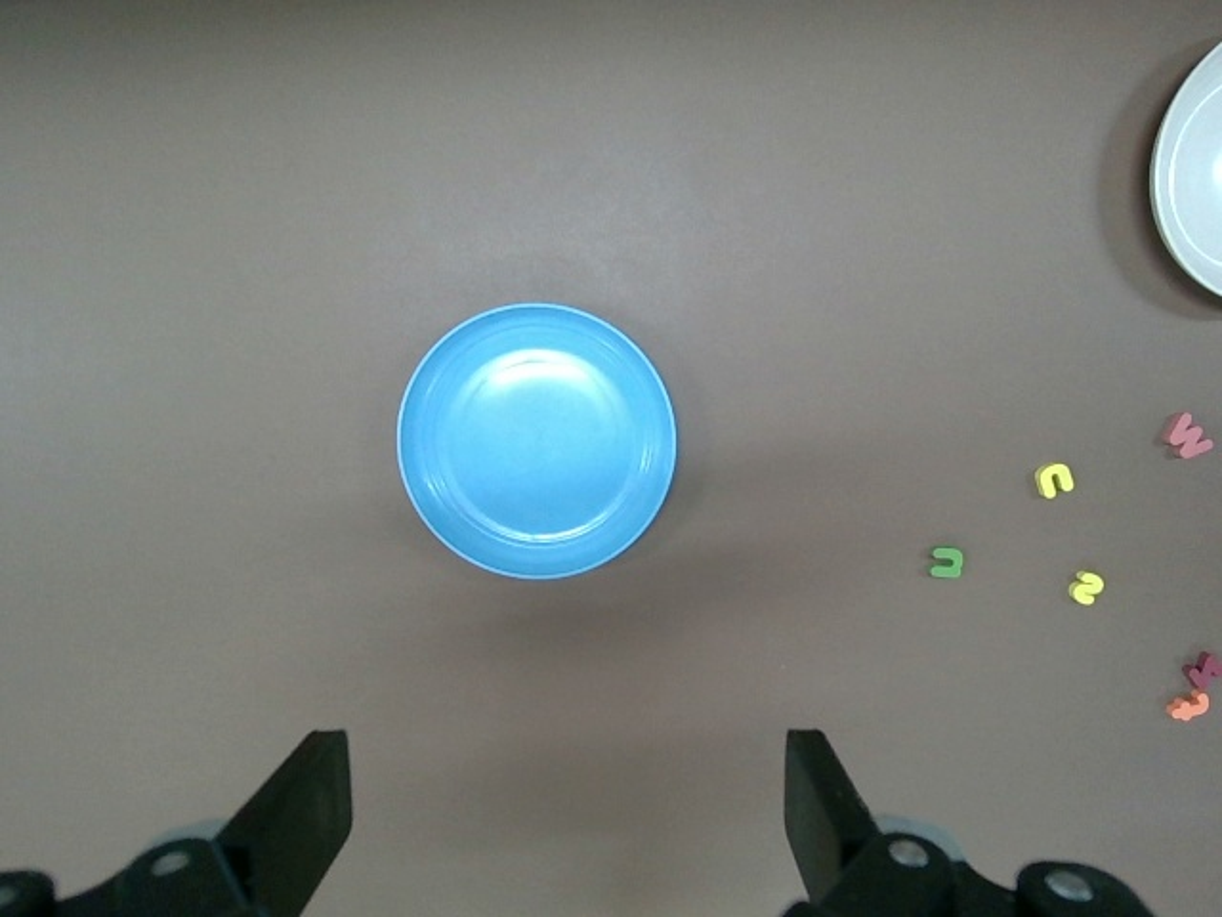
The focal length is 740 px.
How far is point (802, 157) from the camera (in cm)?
52.2
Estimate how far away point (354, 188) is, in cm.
51.7
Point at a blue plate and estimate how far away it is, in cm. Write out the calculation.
Location: (537, 419)
Edge pixels: (400, 441), (674, 441)
Apparent size = 674 − 400 = 274 px
True size ≈ 19.6 cm
Distance = focal length × true size ÷ apparent size = 740 × 19.6 ÷ 274 = 52.9 cm
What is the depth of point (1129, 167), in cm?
52.8
